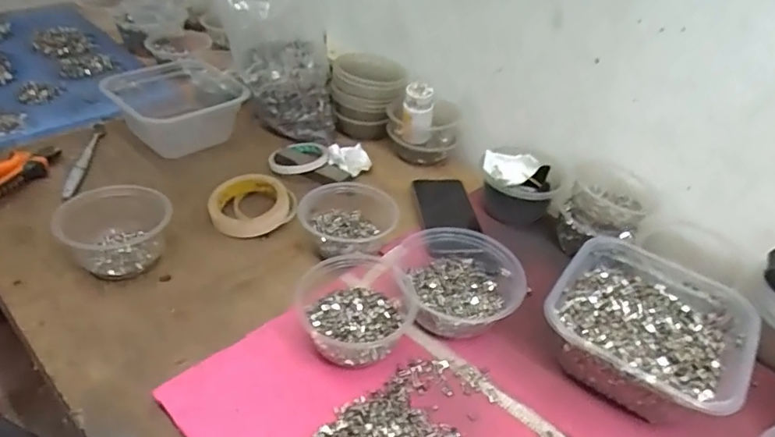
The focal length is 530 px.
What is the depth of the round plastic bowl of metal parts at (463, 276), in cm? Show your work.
Opposite edges: (406, 275), (526, 275)
Physical size ~ 12.9 cm
Size in the image = 526 - 406 = 120 px
Distance = focal length * physical size / size in the image = 530 * 12.9 / 120 = 57.0 cm
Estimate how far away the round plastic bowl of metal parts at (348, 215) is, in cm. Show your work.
Opposite edges: (296, 216), (400, 216)
Physical size ~ 12.7 cm
Size in the image = 400 - 296 = 104 px
Distance = focal length * physical size / size in the image = 530 * 12.7 / 104 = 64.7 cm
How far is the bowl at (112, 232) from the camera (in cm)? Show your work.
Opposite edges: (51, 221), (170, 221)
Physical size ~ 13.6 cm
Size in the image = 170 - 51 = 119 px
Distance = focal length * physical size / size in the image = 530 * 13.6 / 119 = 60.6 cm
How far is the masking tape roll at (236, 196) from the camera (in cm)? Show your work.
Opposite edges: (206, 205), (296, 205)
Physical size ~ 11.6 cm
Size in the image = 296 - 206 = 90 px
Distance = focal length * physical size / size in the image = 530 * 11.6 / 90 = 68.3 cm
